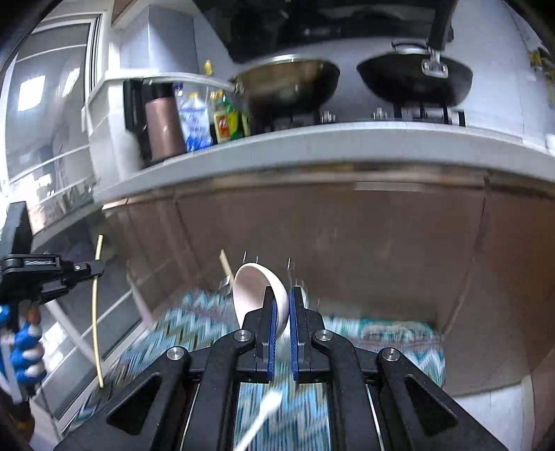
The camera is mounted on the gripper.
**Question:** Does the pale spoon seen at (270, 401) sit beyond the 20 inches mark from the camera?
**Answer:** no

**Question:** Which one is farther, camera-wise: the spot at (324, 218) or the spot at (216, 289)? Tell me briefly.
**Answer:** The farther one is the spot at (216, 289).

**Question:** The spot at (423, 175) is how far from the camera? Answer in inches. Tell me briefly.
**Answer:** Roughly 8.9 inches from the viewpoint.

**Question:** The spot at (169, 71) — depth? Answer in inches. Tell me briefly.
**Answer:** Its depth is about 26.5 inches.

